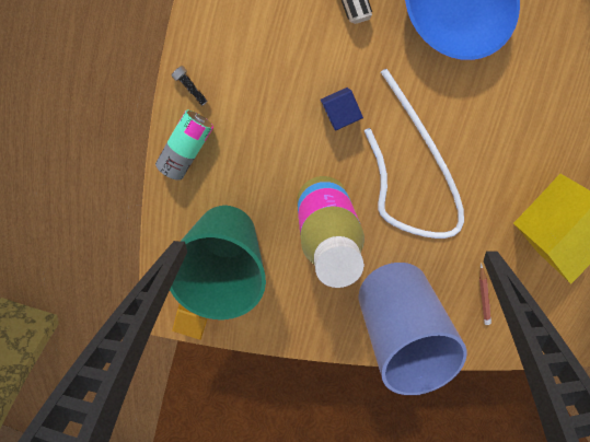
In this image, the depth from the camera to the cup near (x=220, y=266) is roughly 34.7 cm.
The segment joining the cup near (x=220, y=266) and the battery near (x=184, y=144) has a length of 11.3 cm.
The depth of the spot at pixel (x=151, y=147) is 31.7 cm.
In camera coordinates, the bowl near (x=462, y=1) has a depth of 26.7 cm.
